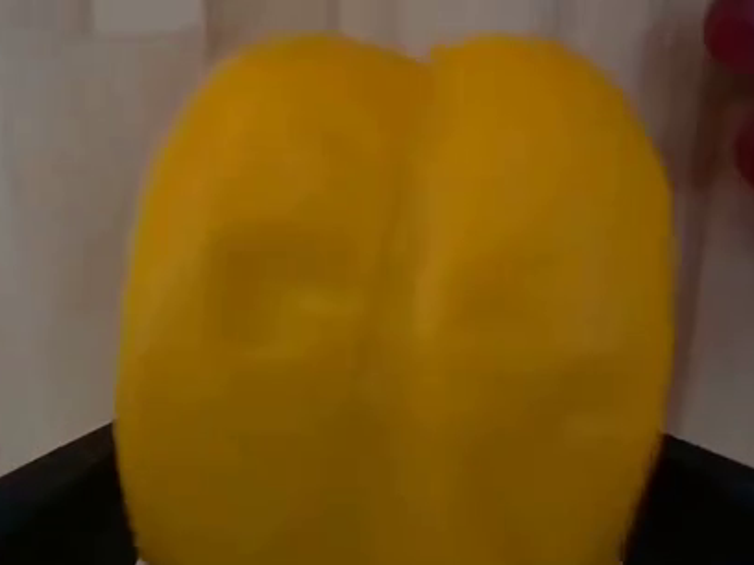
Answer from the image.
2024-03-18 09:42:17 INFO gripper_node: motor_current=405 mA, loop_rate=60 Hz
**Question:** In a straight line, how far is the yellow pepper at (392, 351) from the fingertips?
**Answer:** 5 cm

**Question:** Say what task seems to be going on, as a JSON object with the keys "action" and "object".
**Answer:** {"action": "grasping or holding", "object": "yellow pepper"}

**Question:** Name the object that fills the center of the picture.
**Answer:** It looks like a yellow bell pepper.

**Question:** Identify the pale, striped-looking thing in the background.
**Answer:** It appears to be a light wooden surface.

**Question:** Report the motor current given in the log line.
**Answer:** 405 mA

